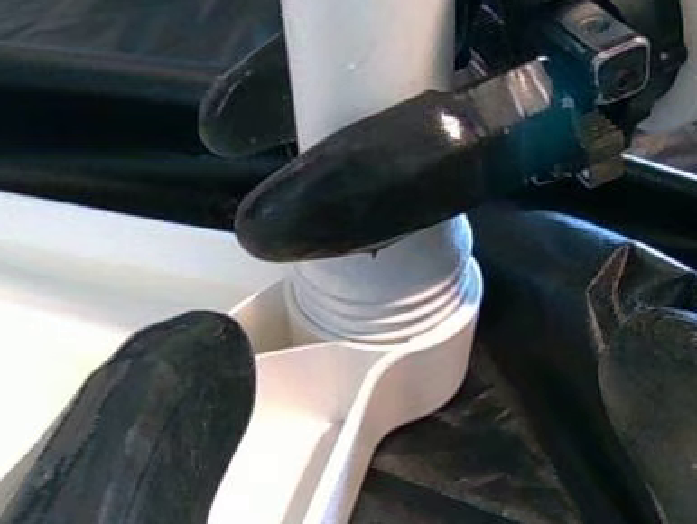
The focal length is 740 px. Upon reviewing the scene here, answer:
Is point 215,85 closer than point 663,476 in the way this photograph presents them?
No

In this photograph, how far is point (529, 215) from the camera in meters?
0.222

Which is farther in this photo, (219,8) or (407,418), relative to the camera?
(219,8)

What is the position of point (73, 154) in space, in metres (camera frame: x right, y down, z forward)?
(-0.100, -0.039, 0.273)

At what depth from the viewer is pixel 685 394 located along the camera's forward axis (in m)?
0.078

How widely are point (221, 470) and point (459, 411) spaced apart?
0.122 m

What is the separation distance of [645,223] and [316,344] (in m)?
0.128

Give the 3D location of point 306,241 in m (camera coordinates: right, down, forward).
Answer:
(-0.009, -0.004, 0.151)

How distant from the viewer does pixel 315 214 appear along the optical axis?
0.474ft

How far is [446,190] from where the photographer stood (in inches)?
5.53

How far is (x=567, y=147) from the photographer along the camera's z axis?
0.478ft

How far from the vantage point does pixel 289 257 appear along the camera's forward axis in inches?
6.24

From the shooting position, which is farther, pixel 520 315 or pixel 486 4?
pixel 520 315

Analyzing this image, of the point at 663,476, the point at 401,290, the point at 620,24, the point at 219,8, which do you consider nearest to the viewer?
the point at 663,476

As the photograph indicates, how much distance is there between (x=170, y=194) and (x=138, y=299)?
59mm

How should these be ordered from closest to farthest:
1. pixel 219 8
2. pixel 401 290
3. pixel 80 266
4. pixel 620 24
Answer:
1. pixel 620 24
2. pixel 401 290
3. pixel 80 266
4. pixel 219 8

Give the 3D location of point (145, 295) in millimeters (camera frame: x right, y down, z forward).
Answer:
(-61, 10, 221)

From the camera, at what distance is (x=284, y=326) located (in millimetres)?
199

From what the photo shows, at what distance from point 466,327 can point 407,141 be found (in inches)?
2.70

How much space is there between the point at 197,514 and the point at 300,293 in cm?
11.6

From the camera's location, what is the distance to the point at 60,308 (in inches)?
8.78

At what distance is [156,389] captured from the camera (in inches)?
2.91

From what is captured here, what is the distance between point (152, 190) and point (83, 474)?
21.8 centimetres
